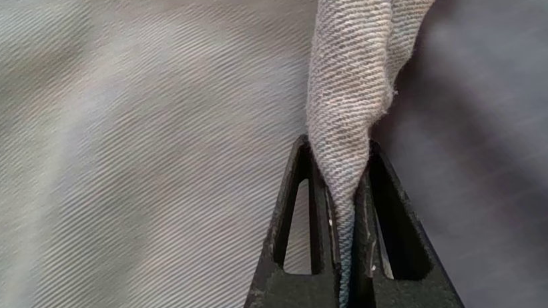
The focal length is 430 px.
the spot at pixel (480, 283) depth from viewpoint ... 11.8 cm
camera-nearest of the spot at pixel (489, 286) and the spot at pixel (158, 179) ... the spot at pixel (489, 286)
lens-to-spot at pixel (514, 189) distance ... 11.9 cm
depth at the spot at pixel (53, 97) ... 15.7 cm
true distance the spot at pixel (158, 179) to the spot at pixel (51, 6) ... 7.6 cm
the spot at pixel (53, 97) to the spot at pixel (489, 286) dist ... 15.6 cm
